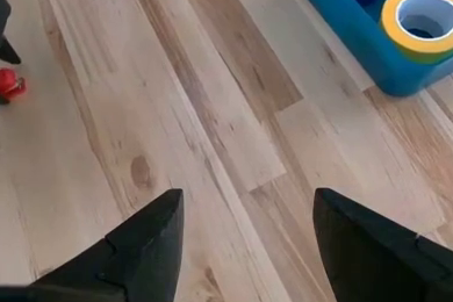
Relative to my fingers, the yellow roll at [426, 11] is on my right.
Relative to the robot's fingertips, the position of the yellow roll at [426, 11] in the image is higher.
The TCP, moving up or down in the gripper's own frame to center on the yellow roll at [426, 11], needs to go 1.9 inches up.
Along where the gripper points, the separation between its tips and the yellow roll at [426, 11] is 8.1 inches.
